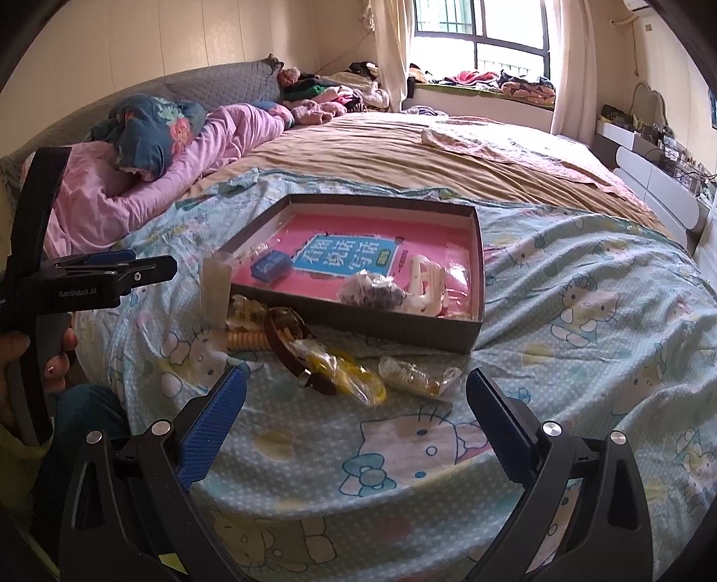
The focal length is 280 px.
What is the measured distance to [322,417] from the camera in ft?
0.614

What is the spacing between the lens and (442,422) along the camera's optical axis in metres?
0.174

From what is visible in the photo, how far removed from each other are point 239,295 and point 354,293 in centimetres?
10.9

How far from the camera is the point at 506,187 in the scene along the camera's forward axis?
1.565ft

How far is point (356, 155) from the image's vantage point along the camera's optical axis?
0.711m

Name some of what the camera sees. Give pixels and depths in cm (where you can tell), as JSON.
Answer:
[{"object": "brown bracelet", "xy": [291, 354]}, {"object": "small blue case", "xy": [269, 267], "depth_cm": 29.4}, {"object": "shallow box", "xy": [395, 329], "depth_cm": 22.7}, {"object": "patterned sheet", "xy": [560, 287], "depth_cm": 24.0}, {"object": "clear packet", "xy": [216, 287]}, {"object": "yellow packet", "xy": [354, 376], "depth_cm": 17.8}]

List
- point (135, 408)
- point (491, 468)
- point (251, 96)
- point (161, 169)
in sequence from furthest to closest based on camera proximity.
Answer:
point (251, 96) → point (161, 169) → point (135, 408) → point (491, 468)

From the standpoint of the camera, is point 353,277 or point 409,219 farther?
point 409,219

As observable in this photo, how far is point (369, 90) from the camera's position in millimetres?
1855

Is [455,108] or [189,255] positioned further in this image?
[455,108]

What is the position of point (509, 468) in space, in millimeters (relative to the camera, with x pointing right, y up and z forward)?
(50, -57, 66)

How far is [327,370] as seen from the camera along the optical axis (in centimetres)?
18.3

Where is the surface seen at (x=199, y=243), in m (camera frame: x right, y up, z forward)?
(-0.274, 0.089, 0.421)

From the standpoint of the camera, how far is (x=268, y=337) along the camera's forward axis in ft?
0.742

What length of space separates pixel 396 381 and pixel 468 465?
8.2cm

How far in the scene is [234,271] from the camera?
0.328 meters

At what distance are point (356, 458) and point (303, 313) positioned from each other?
0.450ft

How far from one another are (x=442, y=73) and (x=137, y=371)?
3.349 m
